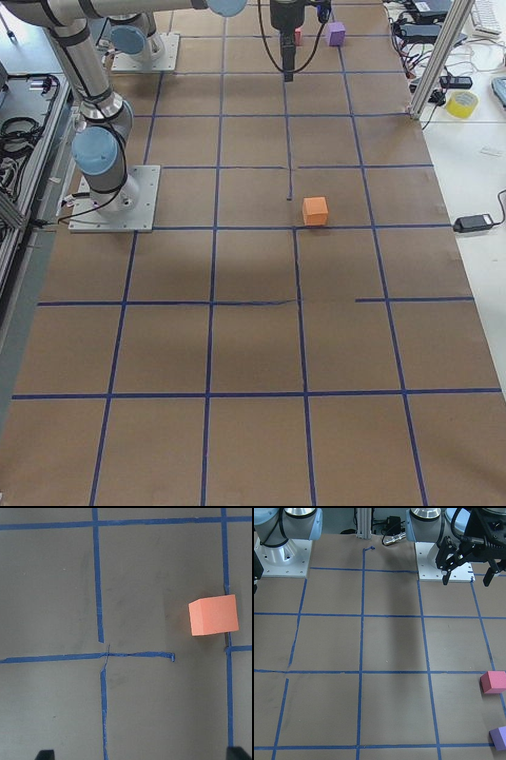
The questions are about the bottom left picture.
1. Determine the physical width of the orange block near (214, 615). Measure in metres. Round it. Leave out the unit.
0.08
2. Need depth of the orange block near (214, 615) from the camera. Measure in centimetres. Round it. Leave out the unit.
46
